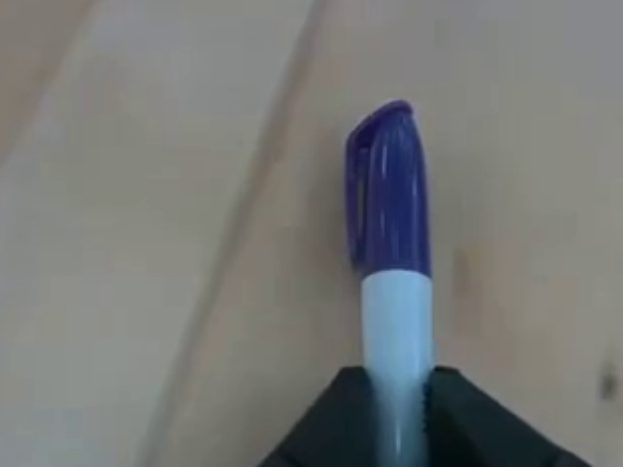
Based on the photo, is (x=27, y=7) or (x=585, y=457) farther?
(x=27, y=7)

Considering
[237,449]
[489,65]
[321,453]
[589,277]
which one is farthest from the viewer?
[489,65]

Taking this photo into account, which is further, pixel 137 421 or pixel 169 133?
pixel 169 133

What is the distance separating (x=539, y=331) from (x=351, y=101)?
59mm

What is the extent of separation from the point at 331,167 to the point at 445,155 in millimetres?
24

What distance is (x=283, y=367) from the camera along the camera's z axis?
0.353 feet

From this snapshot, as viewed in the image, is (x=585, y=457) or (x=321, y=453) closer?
(x=321, y=453)

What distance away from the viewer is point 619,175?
0.14 meters

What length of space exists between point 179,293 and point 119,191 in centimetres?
2.3

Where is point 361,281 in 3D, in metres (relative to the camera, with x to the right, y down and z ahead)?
(0.009, 0.009, 0.116)

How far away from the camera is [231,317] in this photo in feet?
0.36

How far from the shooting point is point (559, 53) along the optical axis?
149 millimetres

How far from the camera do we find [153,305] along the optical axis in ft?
0.36

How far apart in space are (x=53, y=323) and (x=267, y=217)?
0.04m

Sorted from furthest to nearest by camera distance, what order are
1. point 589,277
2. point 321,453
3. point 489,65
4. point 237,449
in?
1. point 489,65
2. point 589,277
3. point 237,449
4. point 321,453

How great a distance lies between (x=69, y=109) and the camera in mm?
125

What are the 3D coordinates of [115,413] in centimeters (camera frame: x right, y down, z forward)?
(-3.1, 2.8, 10.1)

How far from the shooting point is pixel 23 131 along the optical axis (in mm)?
122

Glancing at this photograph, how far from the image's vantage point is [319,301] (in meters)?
0.11

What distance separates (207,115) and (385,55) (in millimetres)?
41

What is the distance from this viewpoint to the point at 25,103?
0.12m

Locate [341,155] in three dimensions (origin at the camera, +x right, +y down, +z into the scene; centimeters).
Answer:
(0.6, -1.5, 12.8)
